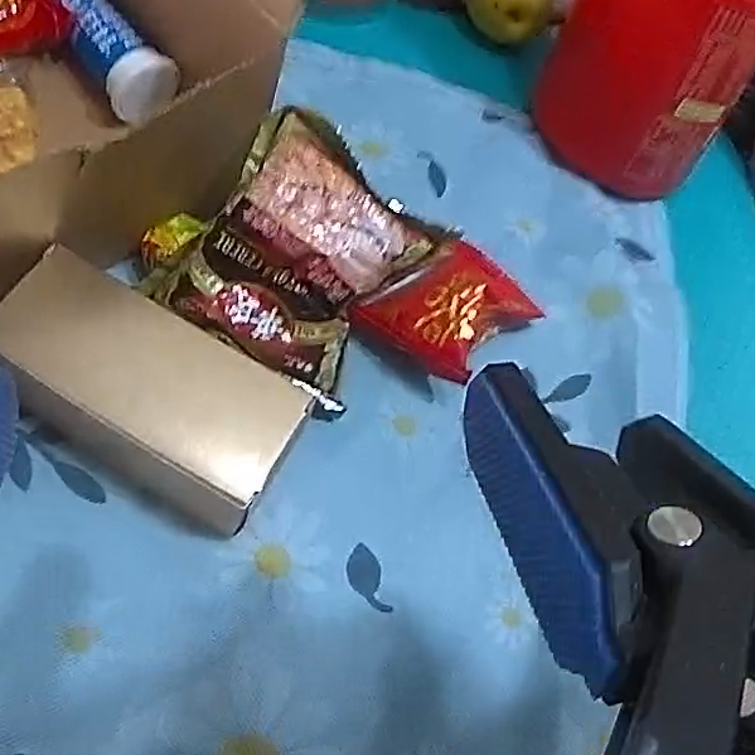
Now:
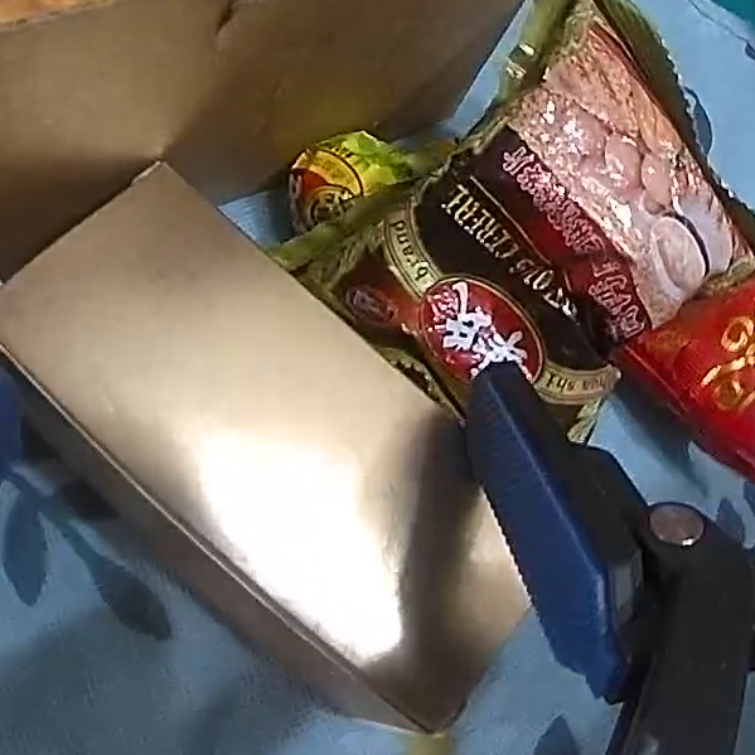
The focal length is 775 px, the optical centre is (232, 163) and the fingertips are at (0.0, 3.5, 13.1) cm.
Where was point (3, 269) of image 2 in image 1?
out of view
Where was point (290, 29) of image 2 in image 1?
[122, 162]
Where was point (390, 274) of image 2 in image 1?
[195, 287]
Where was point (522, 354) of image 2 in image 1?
[280, 319]
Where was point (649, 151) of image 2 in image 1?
[332, 194]
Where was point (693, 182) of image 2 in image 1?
[367, 206]
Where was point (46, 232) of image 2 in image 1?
[2, 288]
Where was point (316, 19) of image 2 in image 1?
[137, 154]
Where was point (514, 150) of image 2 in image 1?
[248, 208]
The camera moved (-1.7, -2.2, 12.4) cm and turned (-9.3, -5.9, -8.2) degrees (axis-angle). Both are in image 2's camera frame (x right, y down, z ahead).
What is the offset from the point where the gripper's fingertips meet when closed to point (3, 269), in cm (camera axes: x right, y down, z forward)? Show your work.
Same point in image 1: out of view, so can't triangulate
Estimated depth ≈ 14.6 cm
Right of the camera ≈ -4.5 cm
Down from the camera ≈ 2.1 cm
Offset = (right, down, depth) − fingertips = (-4.5, 2.1, 14.6) − (0.0, 3.5, 13.1) = (-4.5, -1.4, 1.5) cm
Between the fingers? no
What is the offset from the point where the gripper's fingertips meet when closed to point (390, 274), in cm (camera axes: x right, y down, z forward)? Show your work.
Same point in image 1: (195, 287)
Lens distortion: small
Without the rotation = (195, 287) rotated by (9.3, 5.9, 8.2) degrees = (267, 160)
Shift in x = 267 − 390 = -123 px
Pixels from centre = 267 − 232 = 35 px
Depth = (focal length × move right − pixels from centre × move ahead) ÷ shift = (775 × (-1.7) − 35 × 12.4) ÷ (-123) = (-1317.5 − 434) ÷ (-123) = -1751.5 ÷ (-123) = 14.2 cm
Right of the camera = (x − centre x) × depth ÷ focal length = (390 − 232) × 14.2 ÷ 775 = 2.9 cm
Down from the camera = (y − centre y) × depth ÷ focal length = (274 − 163) × 14.2 ÷ 775 = 2.0 cm
Offset = (right, down, depth) − fingertips = (2.9, 2.0, 14.2) − (0.0, 3.5, 13.1) = (2.9, -1.5, 1.1) cm
Between the fingers? maybe
